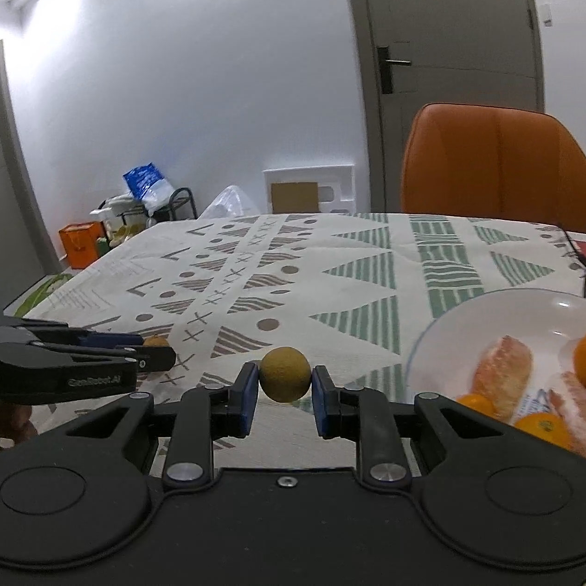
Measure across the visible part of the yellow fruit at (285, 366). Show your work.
Actual size ≈ 2.2 cm
Opposite edges: (285, 347), (285, 402)
Apparent size = 402 − 347 = 55 px
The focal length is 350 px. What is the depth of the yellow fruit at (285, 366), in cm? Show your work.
Distance = focal length × actual size ÷ apparent size = 350 × 2.2 ÷ 55 = 14.0 cm
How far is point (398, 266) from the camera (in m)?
0.34
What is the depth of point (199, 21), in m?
1.36
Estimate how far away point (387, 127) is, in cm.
144.0
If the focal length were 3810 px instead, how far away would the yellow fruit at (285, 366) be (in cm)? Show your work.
Distance = focal length × actual size ÷ apparent size = 3810 × 2.2 ÷ 55 = 152.4 cm
